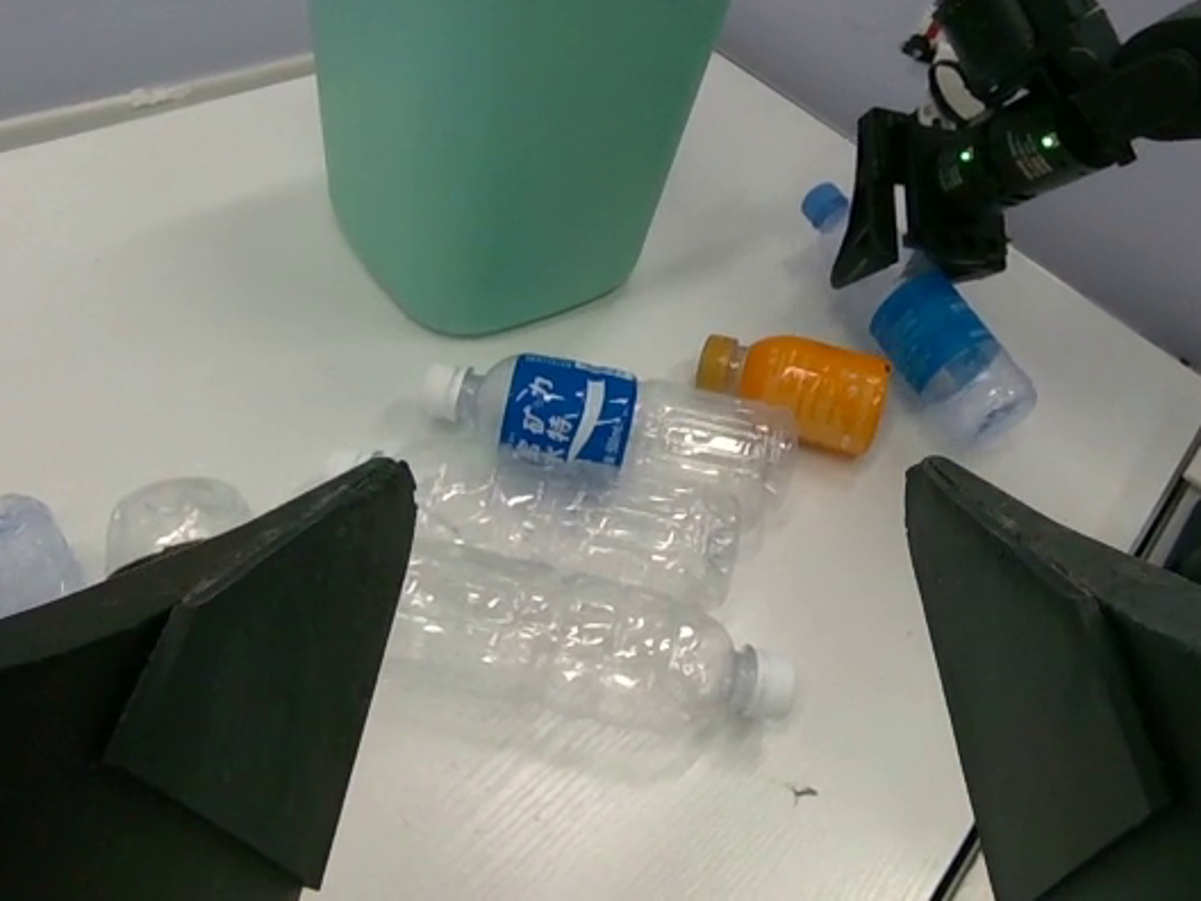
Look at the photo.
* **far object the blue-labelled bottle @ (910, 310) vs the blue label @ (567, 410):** The blue-labelled bottle.
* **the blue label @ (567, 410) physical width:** 7cm.
